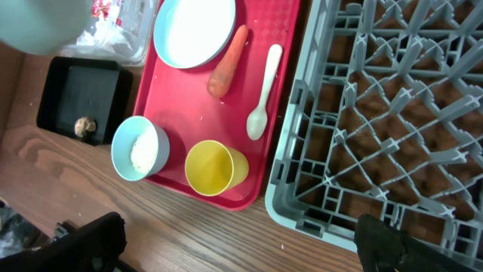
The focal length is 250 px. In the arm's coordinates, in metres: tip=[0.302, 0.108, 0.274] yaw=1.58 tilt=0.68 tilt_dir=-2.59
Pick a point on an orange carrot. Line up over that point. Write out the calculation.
Orange carrot: at (223, 72)
Going straight down, the gripper lands at: (313, 186)
Offset right in the picture ≈ -0.135 m
Offset up in the picture ≈ 0.180 m
Picture right, in the arm's axes = (cos(yaw), sin(yaw)) = (cos(1.58), sin(1.58)) = (-0.009, 1.000)
Picture up, in the arm's axes = (-sin(yaw), cos(yaw)) = (-1.000, -0.009)
Move = offset right × picture right + offset up × picture up = -0.135 × (-0.009, 1.000) + 0.180 × (-1.000, -0.009) = (-0.179, -0.137) m
Target = tip + move = (0.302, 0.108) + (-0.179, -0.137) = (0.123, -0.029) m
Length of the move = √((-0.179)² + (-0.137)²) = 0.225 m
Lined up before the move (within 0.02 m)? 0.225 ≥ 0.02, so no
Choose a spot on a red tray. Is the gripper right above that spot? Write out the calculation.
Red tray: at (197, 117)
Going straight down, the gripper lands at: (313, 186)
Offset right in the picture ≈ -0.205 m
Offset up in the picture ≈ 0.118 m
Picture right, in the arm's axes = (cos(yaw), sin(yaw)) = (cos(1.58), sin(1.58)) = (-0.009, 1.000)
Picture up, in the arm's axes = (-sin(yaw), cos(yaw)) = (-1.000, -0.009)
Move = offset right × picture right + offset up × picture up = -0.205 × (-0.009, 1.000) + 0.118 × (-1.000, -0.009) = (-0.116, -0.206) m
Target = tip + move = (0.302, 0.108) + (-0.116, -0.206) = (0.186, -0.098) m
Length of the move = √((-0.116)² + (-0.206)²) = 0.236 m
Lined up (within 0.02 m)? 0.236 ≥ 0.02, so no
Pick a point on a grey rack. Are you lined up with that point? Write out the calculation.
Grey rack: at (416, 42)
Going straight down, the gripper lands at: (313, 186)
Offset right in the picture ≈ 0.113 m
Offset up in the picture ≈ 0.148 m
Picture right, in the arm's axes = (cos(yaw), sin(yaw)) = (cos(1.58), sin(1.58)) = (-0.009, 1.000)
Picture up, in the arm's axes = (-sin(yaw), cos(yaw)) = (-1.000, -0.009)
Move = offset right × picture right + offset up × picture up = 0.113 × (-0.009, 1.000) + 0.148 × (-1.000, -0.009) = (-0.149, 0.112) m
Target = tip + move = (0.302, 0.108) + (-0.149, 0.112) = (0.153, 0.220) m
Length of the move = √((-0.149)² + 0.112²) = 0.186 m
Lined up (within 0.02 m)? 0.186 ≥ 0.02, so no
